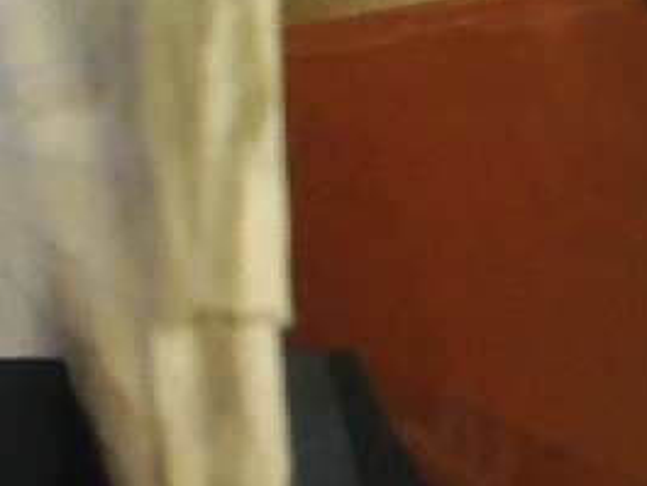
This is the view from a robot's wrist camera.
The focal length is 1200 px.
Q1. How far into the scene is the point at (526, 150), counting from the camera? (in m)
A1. I'd estimate 0.155 m.

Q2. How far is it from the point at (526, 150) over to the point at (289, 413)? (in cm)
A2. They're about 7.4 cm apart.

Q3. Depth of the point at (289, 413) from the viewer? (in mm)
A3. About 90 mm.

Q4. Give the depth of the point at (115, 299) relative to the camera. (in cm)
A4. Maybe 8.8 cm.

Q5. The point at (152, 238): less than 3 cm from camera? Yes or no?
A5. no

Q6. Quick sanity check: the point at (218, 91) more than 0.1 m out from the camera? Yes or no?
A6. no

